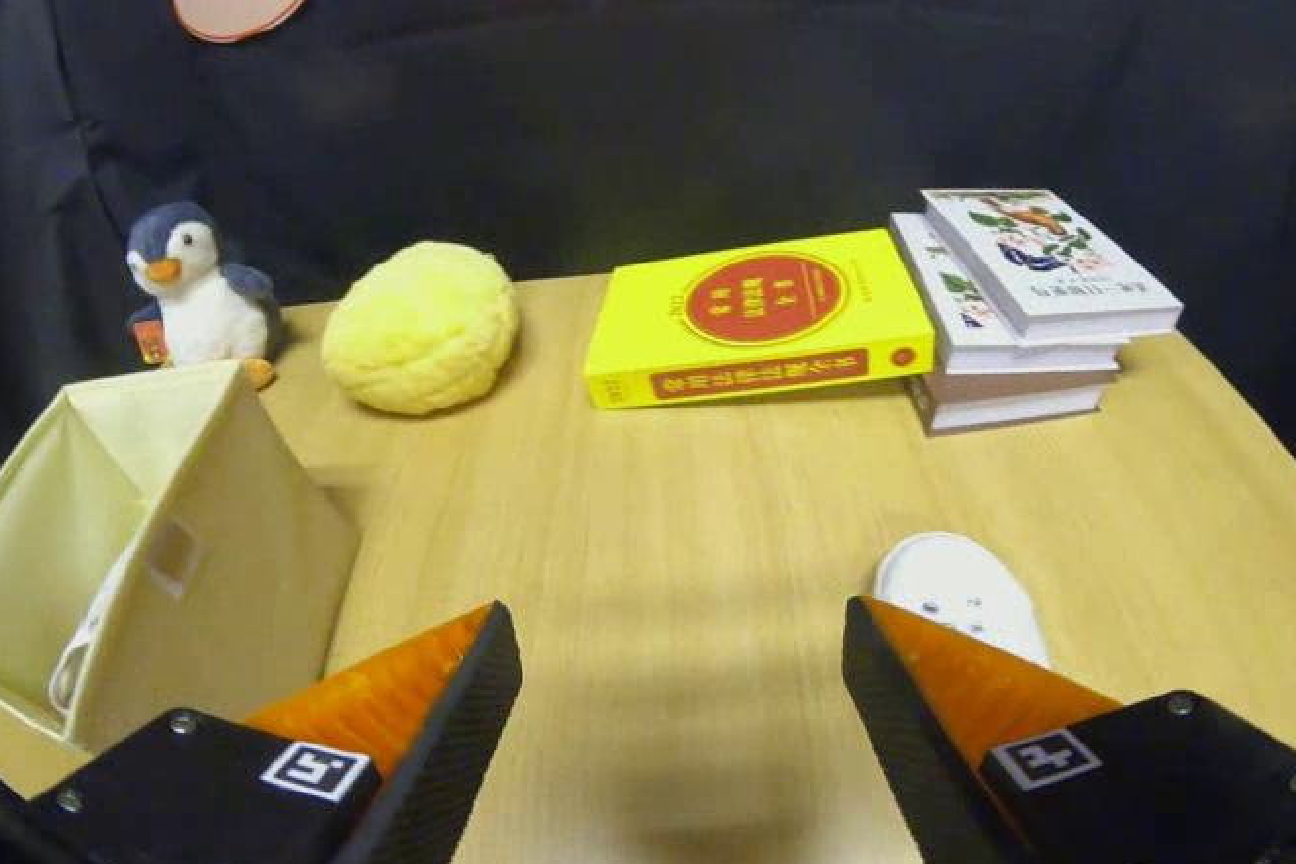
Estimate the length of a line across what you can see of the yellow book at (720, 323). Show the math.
Actual size: about 26.7 cm
Edge pixels: (590, 341), (920, 298)
Apparent size = sqrt((920 - 590)^2 + (341 - 298)^2) = 333 px
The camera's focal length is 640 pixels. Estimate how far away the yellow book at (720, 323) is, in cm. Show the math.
Distance = focal length * actual size / apparent size = 640 * 26.7 / 333 = 51.3 cm
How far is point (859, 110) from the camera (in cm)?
64.5
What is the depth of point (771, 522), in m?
0.397
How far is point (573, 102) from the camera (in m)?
0.662
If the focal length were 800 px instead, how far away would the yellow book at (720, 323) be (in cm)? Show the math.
Distance = focal length * actual size / apparent size = 800 * 26.7 / 333 = 64.1 cm
